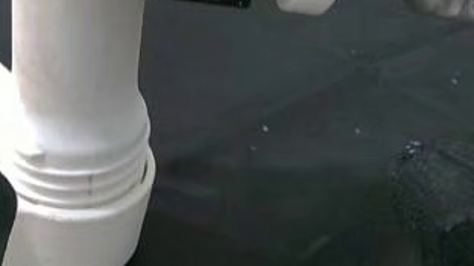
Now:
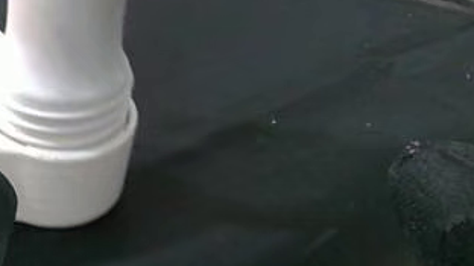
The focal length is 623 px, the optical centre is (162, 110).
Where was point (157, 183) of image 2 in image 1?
[173, 234]
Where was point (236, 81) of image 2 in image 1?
[252, 117]
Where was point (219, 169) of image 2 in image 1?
[238, 217]
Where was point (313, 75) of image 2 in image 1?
[331, 110]
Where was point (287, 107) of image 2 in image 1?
[306, 146]
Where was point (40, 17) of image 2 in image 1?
[53, 68]
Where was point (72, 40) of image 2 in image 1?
[87, 91]
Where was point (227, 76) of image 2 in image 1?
[242, 112]
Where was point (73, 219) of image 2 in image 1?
out of view
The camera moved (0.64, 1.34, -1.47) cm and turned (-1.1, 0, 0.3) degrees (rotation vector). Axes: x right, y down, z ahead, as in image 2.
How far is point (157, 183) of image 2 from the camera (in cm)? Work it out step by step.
Match in image 1: (173, 234)
Lens distortion: small
Corrected for the turn = (173, 234) rotated by (1.1, 0, -0.3) degrees = (174, 222)
Parallax in y = 222 − 183 = 39 px
Pixels from centre = 222 − 110 = 112 px
Depth = (focal length × move down − pixels from centre × move ahead) / parallax = (623 × 1.34 − 112 × (-1.47)) / 39 = (834.82 − (-164.64)) / 39 = 999.46 / 39 = 25.6 cm
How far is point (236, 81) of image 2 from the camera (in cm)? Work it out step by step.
Match in image 1: (252, 117)
Lens distortion: small
Corrected for the turn = (252, 117) rotated by (1.1, 0, -0.3) degrees = (252, 105)
Parallax in y = 105 − 81 = 24 px
Pixels from centre = 105 − 110 = -5 px
Depth = (focal length × move down − pixels from centre × move ahead) / parallax = (623 × 1.34 − (-5) × (-1.47)) / 24 = (834.82 − 7.35) / 24 = 827.47 / 24 = 34.5 cm
